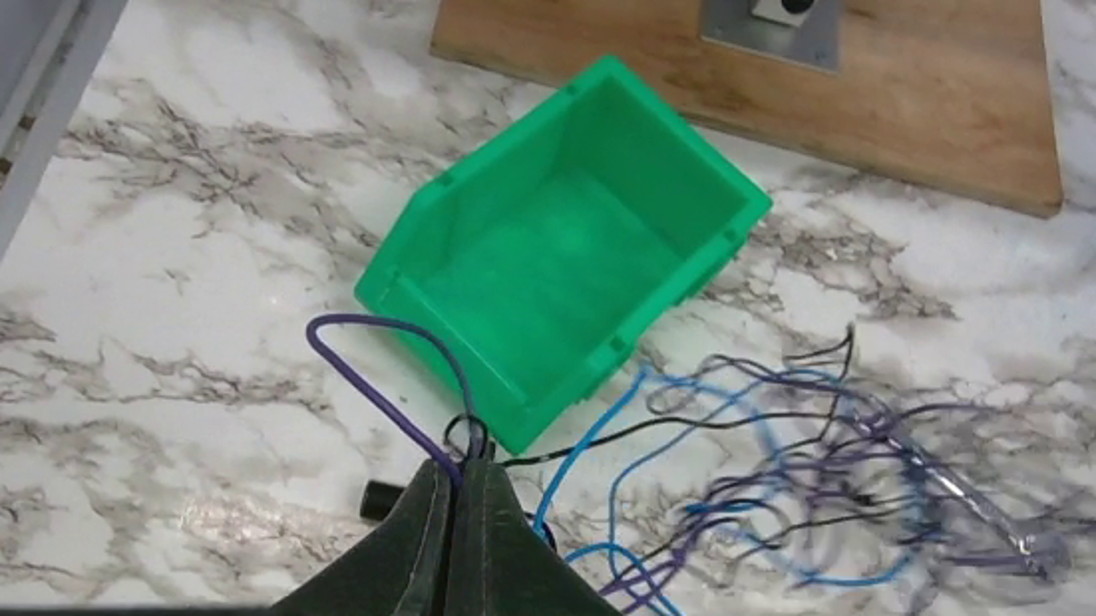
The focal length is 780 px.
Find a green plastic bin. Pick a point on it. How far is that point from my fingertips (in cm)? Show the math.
Where the fingertips would meet: at (467, 481), depth ≈ 14.9 cm
Green plastic bin: at (542, 253), depth ≈ 45.2 cm
Forward = object depth - fingertip depth = 45.2 - 14.9 = 30.3 cm
Right of the fingertips ≈ 3.0 cm
Down from the fingertips ≈ -9.4 cm
Total distance = sqrt(forward^2 + right^2 + down^2) = sqrt(30.3^2 + 3.0^2 + (-9.4)^2) = 31.9 cm
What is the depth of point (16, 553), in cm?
35.6
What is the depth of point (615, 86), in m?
0.411
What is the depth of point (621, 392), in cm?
43.5
